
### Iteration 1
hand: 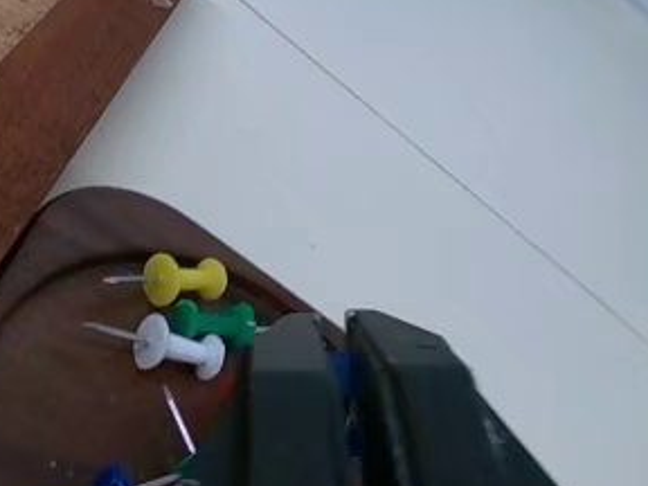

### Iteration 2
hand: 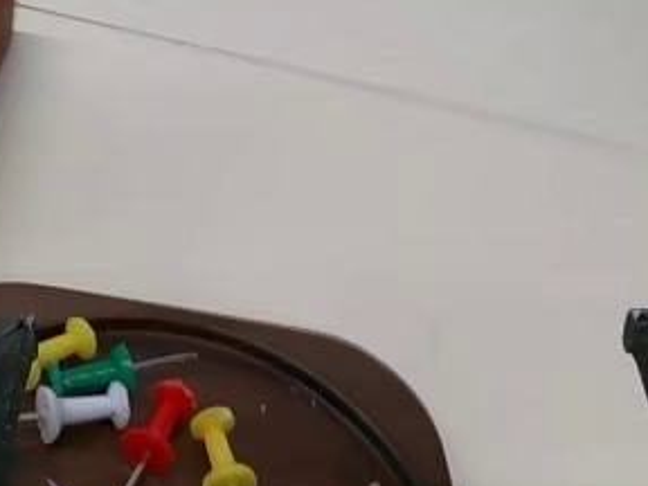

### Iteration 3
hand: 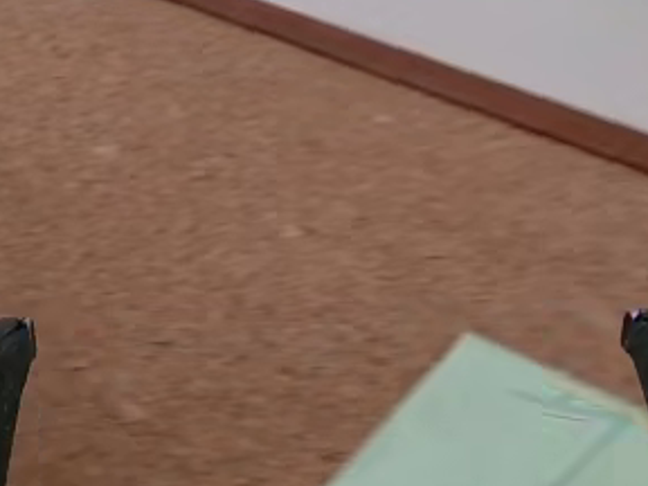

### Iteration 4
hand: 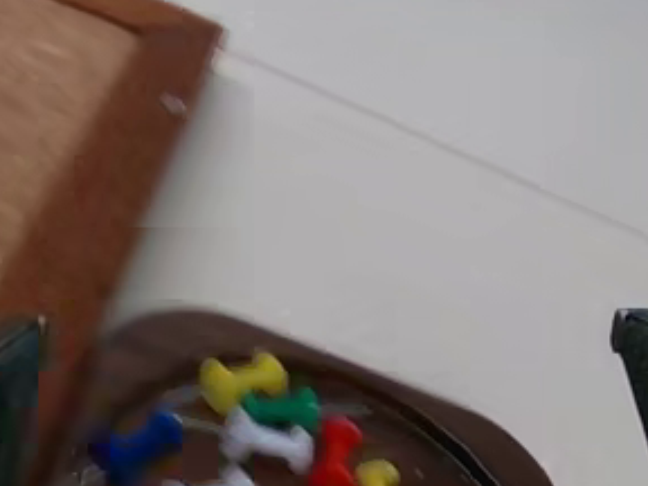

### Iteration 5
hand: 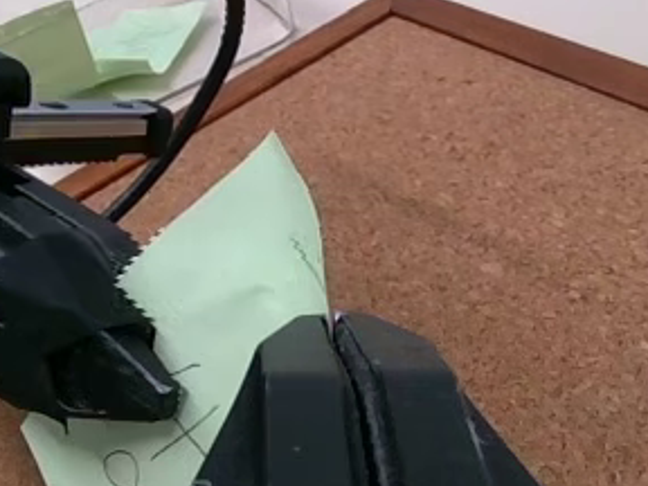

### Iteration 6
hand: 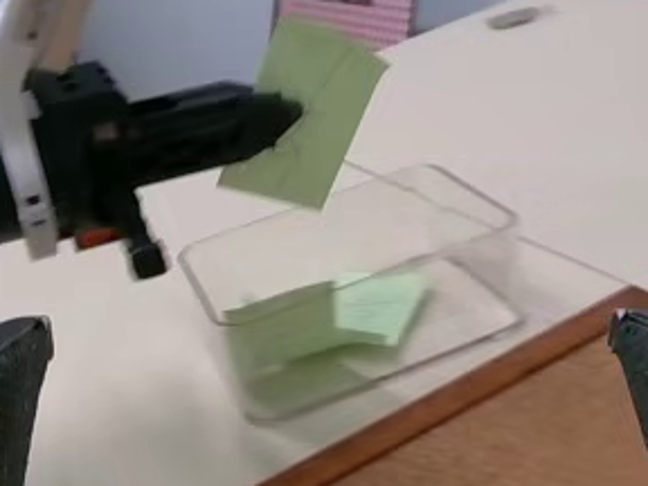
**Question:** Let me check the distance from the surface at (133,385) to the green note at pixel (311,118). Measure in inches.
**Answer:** They're about 7.0 inches apart.

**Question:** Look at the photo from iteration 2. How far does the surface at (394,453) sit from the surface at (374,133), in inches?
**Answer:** Roughly 4.1 inches.

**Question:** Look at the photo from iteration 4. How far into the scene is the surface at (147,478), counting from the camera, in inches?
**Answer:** The surface at (147,478) sits about 5.2 inches away.

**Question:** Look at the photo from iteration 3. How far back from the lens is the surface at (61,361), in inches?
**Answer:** The camera is 6.2 inches from the surface at (61,361).

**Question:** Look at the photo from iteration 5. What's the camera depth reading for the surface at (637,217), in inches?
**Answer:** Close to 9.9 inches.

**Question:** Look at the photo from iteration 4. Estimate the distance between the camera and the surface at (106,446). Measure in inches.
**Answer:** It's about 5.2 inches away.

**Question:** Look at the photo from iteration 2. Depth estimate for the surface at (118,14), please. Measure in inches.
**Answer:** 9.0 inches or so.

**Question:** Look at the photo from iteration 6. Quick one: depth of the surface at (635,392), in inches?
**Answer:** 3.9 inches.

